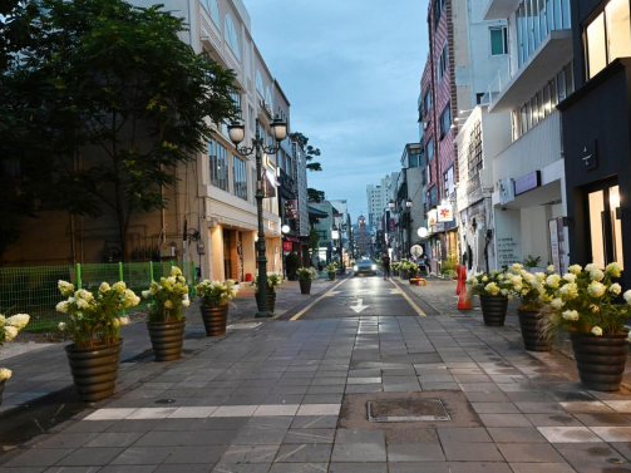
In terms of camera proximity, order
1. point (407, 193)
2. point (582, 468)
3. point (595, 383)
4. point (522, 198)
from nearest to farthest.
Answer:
point (582, 468)
point (595, 383)
point (522, 198)
point (407, 193)

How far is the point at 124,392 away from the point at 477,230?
79.0 ft

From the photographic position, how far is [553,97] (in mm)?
17652

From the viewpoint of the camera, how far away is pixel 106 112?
25000mm

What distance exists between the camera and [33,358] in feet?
33.8

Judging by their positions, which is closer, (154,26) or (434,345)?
(434,345)

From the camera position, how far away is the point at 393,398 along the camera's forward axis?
6230 mm

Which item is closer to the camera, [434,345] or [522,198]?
[434,345]

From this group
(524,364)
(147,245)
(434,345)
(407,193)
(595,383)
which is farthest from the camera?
(407,193)

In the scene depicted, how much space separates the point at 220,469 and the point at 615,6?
1277cm

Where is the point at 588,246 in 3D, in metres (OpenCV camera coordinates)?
(7.29, 0.27, 14.56)

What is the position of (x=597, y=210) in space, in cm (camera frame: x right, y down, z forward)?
(726, -68, 1407)

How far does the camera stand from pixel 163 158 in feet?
79.5

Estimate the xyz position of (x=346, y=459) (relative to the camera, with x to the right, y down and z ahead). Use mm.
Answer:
(253, 1799, 4441)

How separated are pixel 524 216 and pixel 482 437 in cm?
2148

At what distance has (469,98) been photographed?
33.6 metres

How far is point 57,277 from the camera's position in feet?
46.3

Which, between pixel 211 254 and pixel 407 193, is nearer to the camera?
pixel 211 254

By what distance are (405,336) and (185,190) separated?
58.4 feet

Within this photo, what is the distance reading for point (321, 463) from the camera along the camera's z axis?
439cm

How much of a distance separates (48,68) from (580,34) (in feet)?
65.6

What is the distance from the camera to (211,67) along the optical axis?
23.3 m

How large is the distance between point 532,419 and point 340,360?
3.77 metres
